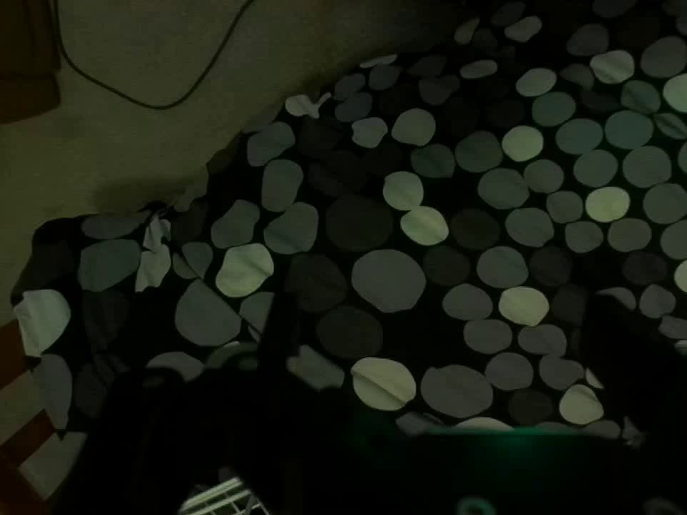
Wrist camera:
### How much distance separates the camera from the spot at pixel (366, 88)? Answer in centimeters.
69.6 cm

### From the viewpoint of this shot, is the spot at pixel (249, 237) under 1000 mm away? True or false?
true

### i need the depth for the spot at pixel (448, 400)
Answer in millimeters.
605 mm

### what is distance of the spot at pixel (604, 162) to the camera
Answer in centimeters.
55.1 cm

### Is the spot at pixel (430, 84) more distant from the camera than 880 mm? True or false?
false

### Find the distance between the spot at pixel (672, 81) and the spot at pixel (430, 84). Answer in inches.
10.0 in

